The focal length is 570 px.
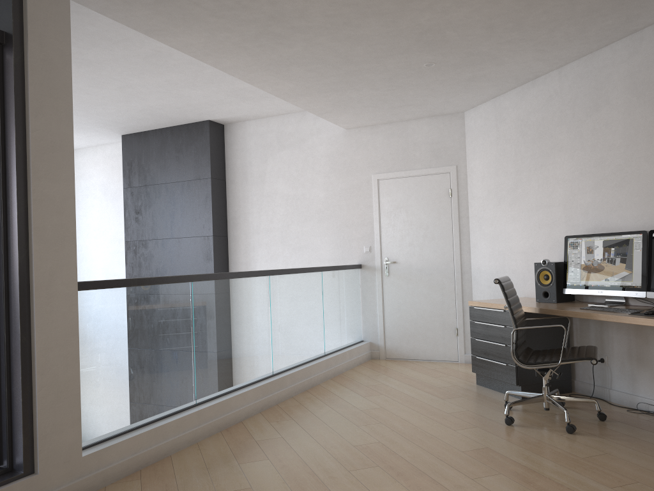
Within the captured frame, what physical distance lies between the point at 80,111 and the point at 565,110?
5231 millimetres

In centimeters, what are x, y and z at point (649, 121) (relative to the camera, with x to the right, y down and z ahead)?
(225, -86, 395)

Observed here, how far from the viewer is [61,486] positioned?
2.80m

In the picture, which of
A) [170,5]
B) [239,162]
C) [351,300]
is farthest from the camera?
[239,162]

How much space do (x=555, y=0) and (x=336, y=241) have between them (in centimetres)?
382

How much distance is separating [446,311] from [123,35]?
162 inches

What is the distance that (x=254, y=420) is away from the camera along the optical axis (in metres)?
4.17

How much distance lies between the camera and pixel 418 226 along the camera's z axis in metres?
6.32

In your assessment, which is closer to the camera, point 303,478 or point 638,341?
point 303,478

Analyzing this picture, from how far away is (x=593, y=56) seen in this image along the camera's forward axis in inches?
174

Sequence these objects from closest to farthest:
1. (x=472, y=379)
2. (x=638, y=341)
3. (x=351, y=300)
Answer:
(x=638, y=341) < (x=472, y=379) < (x=351, y=300)

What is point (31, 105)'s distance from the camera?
2751 mm

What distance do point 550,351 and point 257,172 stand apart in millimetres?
4398

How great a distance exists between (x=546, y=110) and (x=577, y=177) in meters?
0.71

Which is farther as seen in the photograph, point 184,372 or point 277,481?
point 184,372

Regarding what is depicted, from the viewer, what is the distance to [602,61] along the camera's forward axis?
4.33 metres

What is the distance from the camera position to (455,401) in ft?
14.8

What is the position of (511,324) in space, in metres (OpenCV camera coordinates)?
(1.47, 0.63, 4.51)

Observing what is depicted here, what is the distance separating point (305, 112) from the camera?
6957 mm

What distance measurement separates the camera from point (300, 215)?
275 inches

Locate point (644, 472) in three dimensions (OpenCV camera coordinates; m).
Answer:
(1.64, 1.18, 2.94)

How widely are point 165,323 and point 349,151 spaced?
12.1 feet

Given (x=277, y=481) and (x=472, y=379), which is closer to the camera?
(x=277, y=481)
